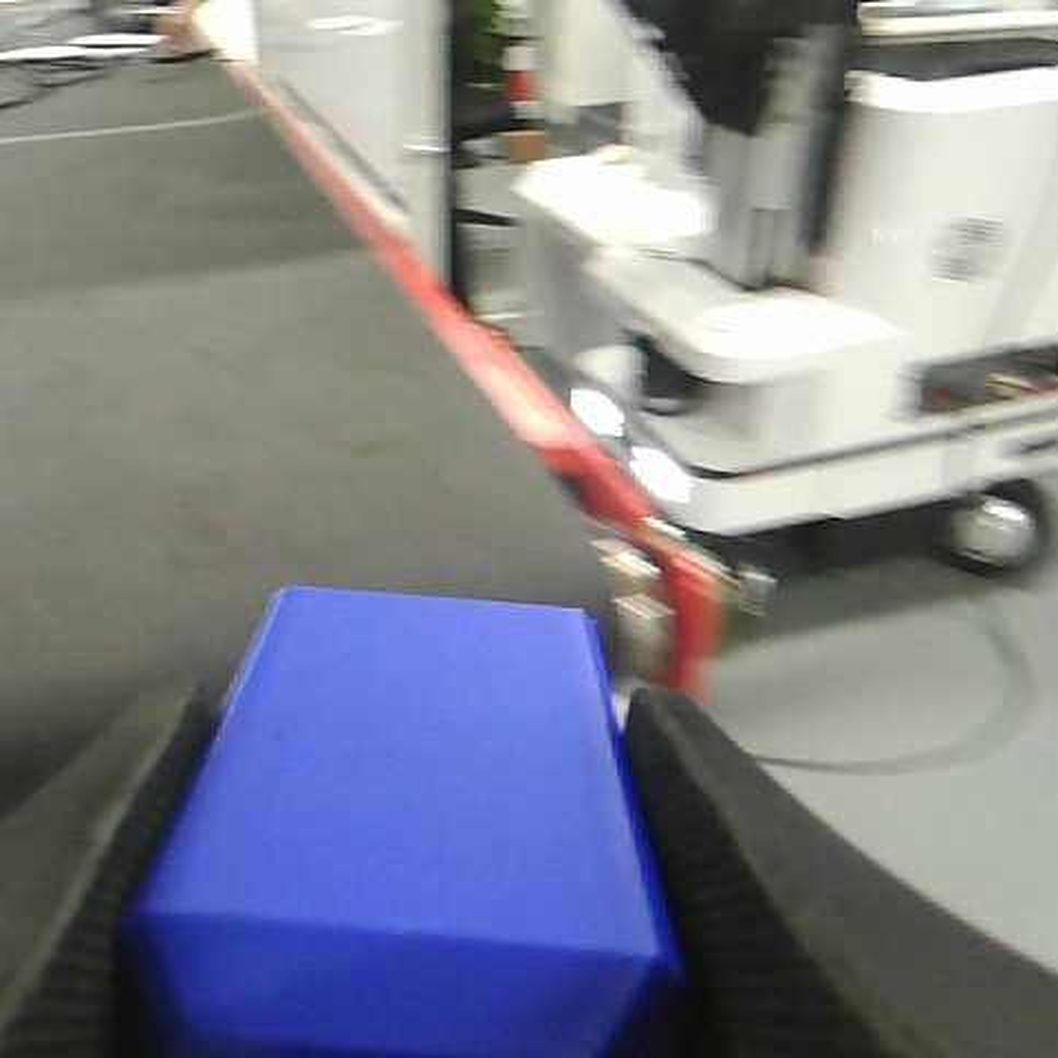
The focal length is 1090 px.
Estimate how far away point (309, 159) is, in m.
1.397
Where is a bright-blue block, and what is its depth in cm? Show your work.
Pixel: (411, 816)
Edge pixels: (175, 823), (635, 823)
Size in the image = 635 - 175 = 460 px
Real size ~ 4.0 cm
Depth = focal length * real size / size in the image = 1090 * 4.0 / 460 = 9.5 cm
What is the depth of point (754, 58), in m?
1.436
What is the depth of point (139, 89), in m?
1.955
